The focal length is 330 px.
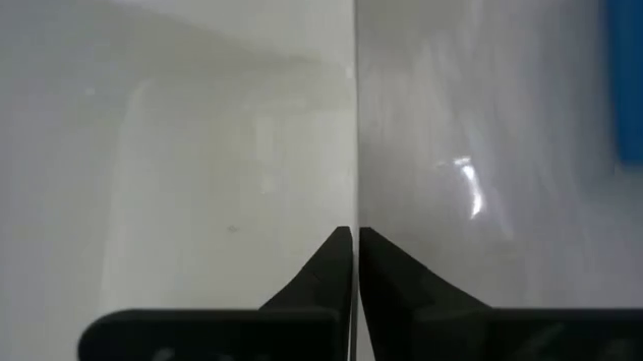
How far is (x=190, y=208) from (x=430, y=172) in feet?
0.563

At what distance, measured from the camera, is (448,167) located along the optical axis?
225 mm

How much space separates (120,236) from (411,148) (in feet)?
0.731

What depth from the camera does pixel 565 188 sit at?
0.201 metres

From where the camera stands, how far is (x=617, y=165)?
19.4 cm

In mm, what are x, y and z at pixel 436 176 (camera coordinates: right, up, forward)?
(80, 3, 226)

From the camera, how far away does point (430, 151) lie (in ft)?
0.757

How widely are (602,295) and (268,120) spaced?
23.3 cm

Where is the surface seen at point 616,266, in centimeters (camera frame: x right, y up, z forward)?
(16.9, -5.0, 18.5)

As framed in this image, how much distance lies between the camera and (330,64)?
24.1cm

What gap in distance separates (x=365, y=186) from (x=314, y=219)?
46 mm

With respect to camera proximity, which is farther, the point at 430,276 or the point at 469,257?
the point at 469,257

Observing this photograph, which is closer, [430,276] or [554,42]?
[430,276]

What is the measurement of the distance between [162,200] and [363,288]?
0.649 feet

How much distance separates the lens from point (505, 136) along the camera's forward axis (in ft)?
0.713

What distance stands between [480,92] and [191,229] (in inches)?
8.84

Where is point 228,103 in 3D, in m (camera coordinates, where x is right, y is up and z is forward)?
(-0.069, 0.057, 0.244)

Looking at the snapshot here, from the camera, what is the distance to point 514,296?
0.198 meters

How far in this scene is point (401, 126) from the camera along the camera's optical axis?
0.789 ft

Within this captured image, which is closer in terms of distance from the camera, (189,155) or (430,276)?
(430,276)

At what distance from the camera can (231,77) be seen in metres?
0.247
